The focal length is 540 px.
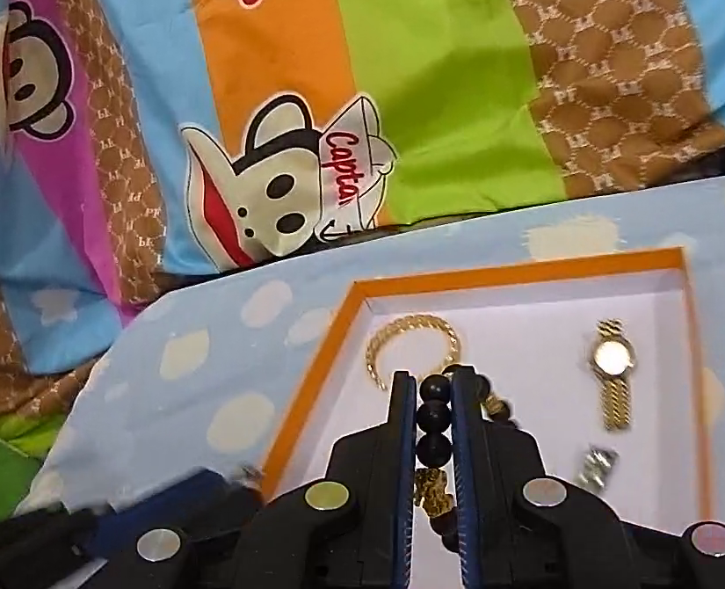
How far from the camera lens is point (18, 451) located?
545 mm

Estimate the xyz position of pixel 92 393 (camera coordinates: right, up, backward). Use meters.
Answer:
(-0.250, -0.093, -0.453)

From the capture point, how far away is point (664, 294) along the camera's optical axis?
0.27 m

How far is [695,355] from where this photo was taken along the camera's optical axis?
8.86 inches

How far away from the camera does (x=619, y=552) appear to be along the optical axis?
0.06m

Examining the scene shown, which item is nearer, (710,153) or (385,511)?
(385,511)

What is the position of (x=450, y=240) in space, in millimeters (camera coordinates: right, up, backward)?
(65, 40, -401)

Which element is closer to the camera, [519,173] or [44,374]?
[519,173]

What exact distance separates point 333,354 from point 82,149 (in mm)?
478

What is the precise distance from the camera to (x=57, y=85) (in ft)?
1.90

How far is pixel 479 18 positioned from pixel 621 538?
0.42 m

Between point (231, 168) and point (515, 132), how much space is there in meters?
0.25

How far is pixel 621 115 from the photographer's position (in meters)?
0.37

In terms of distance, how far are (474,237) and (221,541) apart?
34.2cm

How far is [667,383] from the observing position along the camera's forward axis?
232 mm

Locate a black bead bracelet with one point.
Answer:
(436, 432)

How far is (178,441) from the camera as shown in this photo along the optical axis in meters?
0.36

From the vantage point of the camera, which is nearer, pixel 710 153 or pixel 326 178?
pixel 710 153

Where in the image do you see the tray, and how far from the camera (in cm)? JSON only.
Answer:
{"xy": [308, 386], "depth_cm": 30.7}
